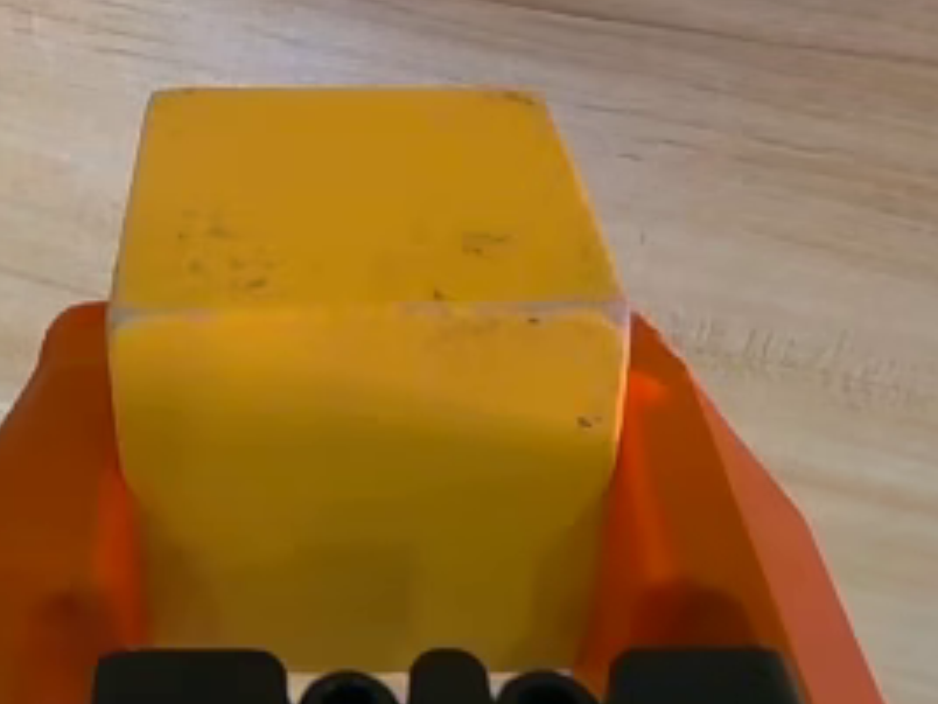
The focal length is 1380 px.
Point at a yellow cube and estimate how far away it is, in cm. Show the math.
Pixel: (369, 323)
Edge pixels: (113, 378), (621, 378)
Size in the image = 621 - 113 = 508 px
Actual size ≈ 4.1 cm
Depth = focal length × actual size / size in the image = 1380 × 4.1 / 508 = 11.1 cm
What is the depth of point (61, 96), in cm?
23.1
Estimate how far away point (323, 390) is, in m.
0.112
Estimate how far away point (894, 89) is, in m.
0.213
